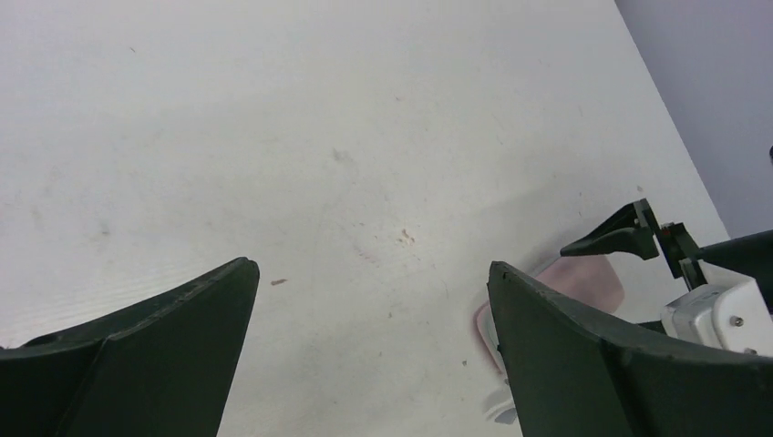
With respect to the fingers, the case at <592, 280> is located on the right.
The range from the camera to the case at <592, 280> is 44.7 cm.
